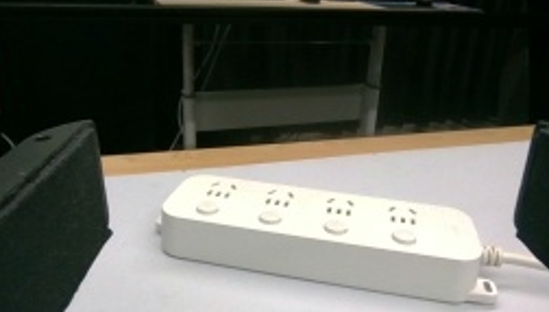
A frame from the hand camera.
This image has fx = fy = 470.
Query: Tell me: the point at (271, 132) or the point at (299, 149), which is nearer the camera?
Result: point at (299, 149)
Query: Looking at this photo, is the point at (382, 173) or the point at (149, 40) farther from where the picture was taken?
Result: point at (149, 40)
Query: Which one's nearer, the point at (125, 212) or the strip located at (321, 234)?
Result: strip located at (321, 234)
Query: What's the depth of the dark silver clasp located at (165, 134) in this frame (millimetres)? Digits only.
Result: not visible
